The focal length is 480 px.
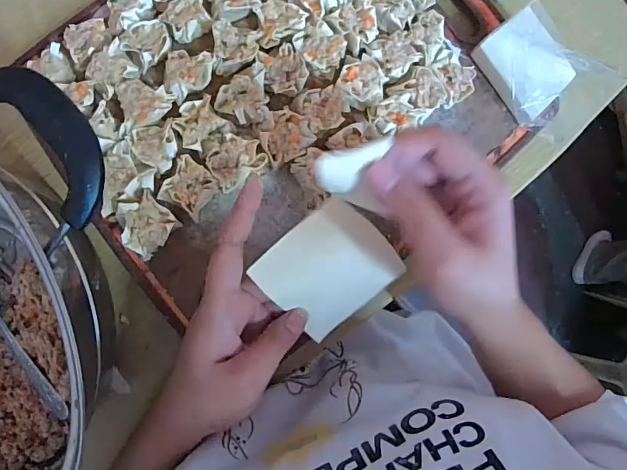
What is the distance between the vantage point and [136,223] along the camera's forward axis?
296 mm

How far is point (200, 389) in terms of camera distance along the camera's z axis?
10.27 inches

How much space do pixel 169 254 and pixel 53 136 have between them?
0.488 feet

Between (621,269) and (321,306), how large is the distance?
152.4 centimetres

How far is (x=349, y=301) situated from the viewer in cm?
30.7

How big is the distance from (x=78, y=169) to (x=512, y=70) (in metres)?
0.319

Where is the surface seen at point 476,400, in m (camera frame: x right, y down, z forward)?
(0.101, 0.103, 0.269)

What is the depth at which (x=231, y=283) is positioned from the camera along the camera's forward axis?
0.268m

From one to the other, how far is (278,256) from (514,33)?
0.268 m

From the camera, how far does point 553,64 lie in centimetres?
35.9

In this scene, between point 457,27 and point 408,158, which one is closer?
point 408,158

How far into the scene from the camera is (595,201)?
157.0 centimetres

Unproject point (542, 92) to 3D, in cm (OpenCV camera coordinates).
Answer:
(19.6, -11.7, 35.8)

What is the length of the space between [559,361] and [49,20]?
471mm

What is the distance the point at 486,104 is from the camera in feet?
1.215

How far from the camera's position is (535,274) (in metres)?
1.573

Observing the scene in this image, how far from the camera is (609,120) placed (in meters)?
1.501

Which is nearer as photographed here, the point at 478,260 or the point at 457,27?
the point at 478,260

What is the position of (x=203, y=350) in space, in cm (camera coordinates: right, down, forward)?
(-6.1, 6.5, 25.8)

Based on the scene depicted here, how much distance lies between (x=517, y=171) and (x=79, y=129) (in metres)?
0.350
